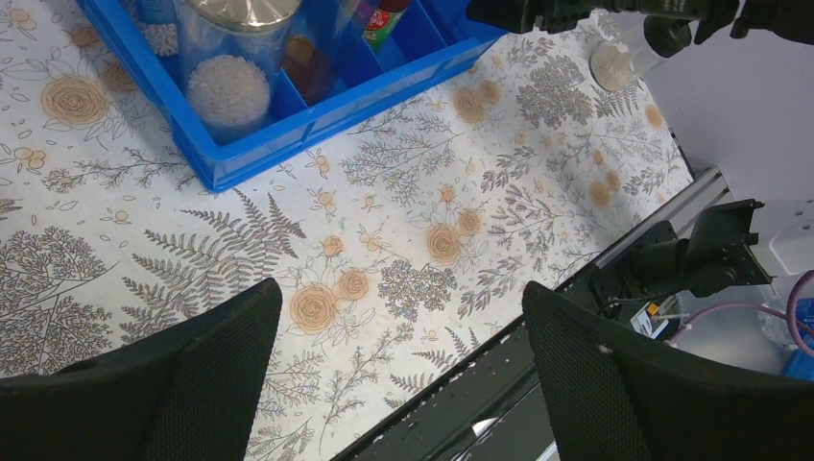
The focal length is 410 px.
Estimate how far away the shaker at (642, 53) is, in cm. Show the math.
Actual span ≈ 6.3 cm
Endpoints: (628, 30), (652, 69)
Apparent span = √((652 − 628)² + (69 − 30)²) = 46 px
Distance = focal length × actual span ÷ apparent span = 410 × 6.3 ÷ 46 = 56.2 cm
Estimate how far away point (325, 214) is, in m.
0.373
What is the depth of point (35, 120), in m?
0.291
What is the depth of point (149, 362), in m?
0.075
